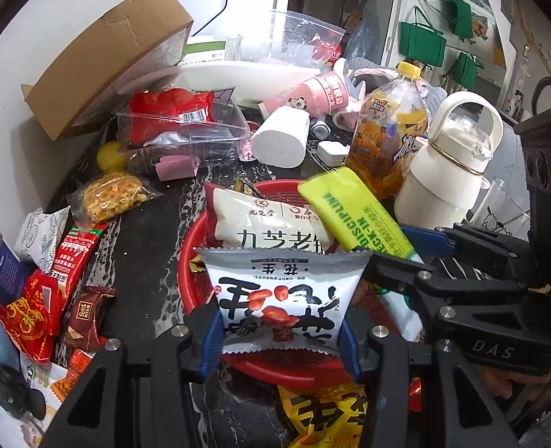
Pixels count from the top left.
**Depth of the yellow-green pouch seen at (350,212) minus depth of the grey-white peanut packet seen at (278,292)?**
approx. 5.3cm

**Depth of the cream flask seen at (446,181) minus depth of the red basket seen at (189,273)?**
approx. 5.7cm

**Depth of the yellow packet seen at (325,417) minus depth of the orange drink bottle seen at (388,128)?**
approx. -13.8cm

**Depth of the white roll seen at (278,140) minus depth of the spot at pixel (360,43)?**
approx. -116.8cm

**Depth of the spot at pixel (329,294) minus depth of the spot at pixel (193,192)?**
approx. -19.9cm

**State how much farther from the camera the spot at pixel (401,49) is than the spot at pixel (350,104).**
approx. 80.1cm

